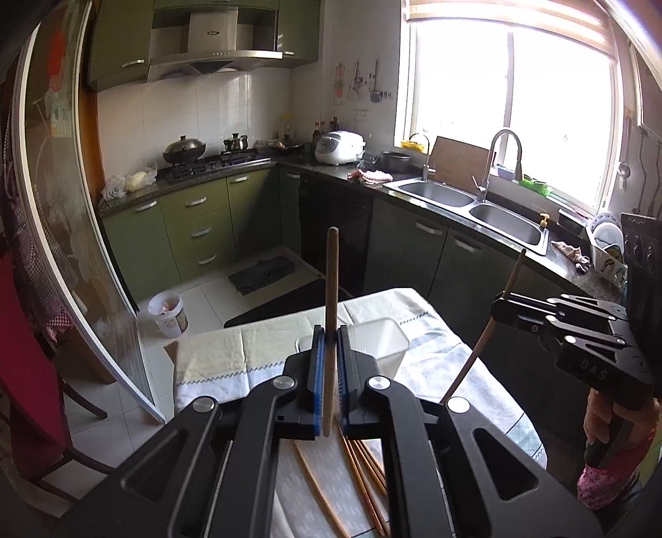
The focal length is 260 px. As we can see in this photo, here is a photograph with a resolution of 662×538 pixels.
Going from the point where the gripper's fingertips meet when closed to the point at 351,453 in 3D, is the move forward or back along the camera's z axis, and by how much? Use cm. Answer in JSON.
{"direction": "forward", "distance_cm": 19.0}

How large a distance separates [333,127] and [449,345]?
182.2 centimetres

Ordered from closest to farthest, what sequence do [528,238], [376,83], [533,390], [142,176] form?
[533,390] → [528,238] → [142,176] → [376,83]

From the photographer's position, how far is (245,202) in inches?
66.51

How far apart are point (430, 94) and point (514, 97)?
0.586 meters

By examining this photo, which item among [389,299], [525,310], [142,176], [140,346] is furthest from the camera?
[142,176]

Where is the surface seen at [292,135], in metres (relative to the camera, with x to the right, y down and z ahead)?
(-0.328, -1.217, 2.031)

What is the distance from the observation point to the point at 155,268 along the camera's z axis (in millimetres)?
1443

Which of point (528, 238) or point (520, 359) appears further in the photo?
point (528, 238)

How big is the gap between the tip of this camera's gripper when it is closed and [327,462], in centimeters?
31.2

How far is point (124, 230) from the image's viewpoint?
117.0cm

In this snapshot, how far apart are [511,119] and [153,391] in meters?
2.458

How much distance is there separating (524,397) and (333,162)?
1.691m

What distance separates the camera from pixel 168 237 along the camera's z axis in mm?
1411

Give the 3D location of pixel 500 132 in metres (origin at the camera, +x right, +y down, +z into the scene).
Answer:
(0.813, -0.656, 0.867)

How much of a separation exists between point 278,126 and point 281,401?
97.75 inches

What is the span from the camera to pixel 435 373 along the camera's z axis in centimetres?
44.5

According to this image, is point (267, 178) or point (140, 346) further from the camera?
point (267, 178)

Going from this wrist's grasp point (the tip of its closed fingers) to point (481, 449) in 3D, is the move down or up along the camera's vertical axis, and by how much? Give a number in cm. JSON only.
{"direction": "down", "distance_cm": 1.7}

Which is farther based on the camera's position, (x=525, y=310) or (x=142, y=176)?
(x=142, y=176)

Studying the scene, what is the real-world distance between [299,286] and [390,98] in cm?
147.6

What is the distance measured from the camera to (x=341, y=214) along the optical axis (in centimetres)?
139.3

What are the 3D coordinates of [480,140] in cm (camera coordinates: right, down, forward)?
(91.5, -79.0, 118.9)

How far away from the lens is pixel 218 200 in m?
1.540

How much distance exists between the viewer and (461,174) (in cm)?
123.3

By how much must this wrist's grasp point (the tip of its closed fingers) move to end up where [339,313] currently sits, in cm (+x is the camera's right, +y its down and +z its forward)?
(2.5, 6.2, 45.3)

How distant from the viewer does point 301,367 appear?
9.3 centimetres
